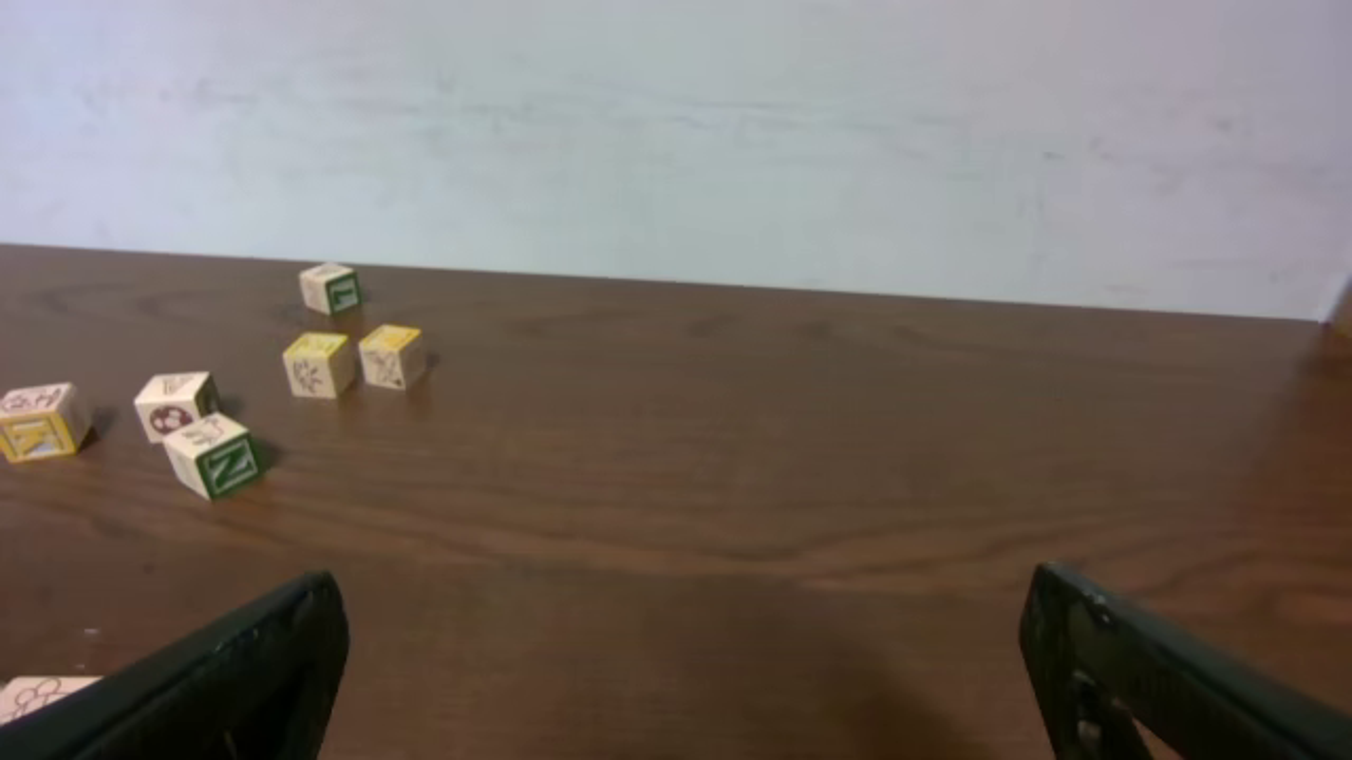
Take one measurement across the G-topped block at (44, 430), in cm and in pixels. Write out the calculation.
Actual span ~ 4.0 cm
Opposite edges: (39, 386), (48, 457)
Span in the image = sqrt((48 - 39)**2 + (457 - 386)**2) = 72 px
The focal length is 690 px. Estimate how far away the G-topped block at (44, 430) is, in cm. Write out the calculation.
Depth = focal length * actual span / span in the image = 690 * 4.0 / 72 = 38.3 cm
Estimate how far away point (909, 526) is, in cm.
35.8
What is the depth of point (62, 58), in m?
0.553
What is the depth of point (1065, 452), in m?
0.420
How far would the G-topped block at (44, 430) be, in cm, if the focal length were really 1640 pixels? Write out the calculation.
Depth = focal length * actual span / span in the image = 1640 * 4.0 / 72 = 91.1 cm
